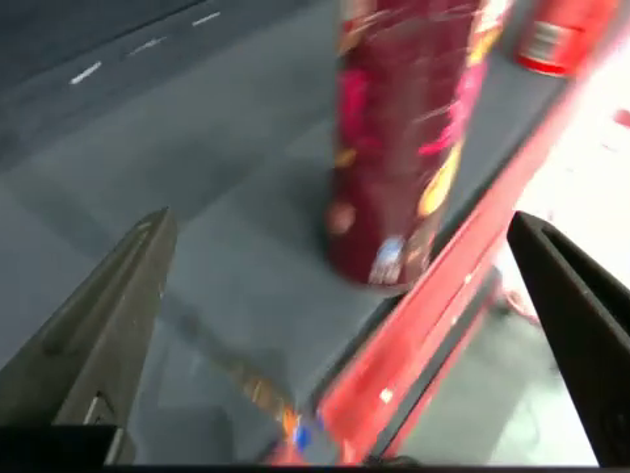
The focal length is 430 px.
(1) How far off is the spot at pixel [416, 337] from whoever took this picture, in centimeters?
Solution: 27.3cm
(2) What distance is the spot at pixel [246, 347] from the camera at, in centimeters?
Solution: 23.8cm
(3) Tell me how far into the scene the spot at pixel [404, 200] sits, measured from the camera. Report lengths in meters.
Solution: 0.211m
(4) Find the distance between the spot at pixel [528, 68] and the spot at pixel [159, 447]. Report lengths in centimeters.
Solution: 46.0cm
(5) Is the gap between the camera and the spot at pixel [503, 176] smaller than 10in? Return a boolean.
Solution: false
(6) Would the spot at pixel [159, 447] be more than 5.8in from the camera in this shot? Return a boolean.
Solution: true
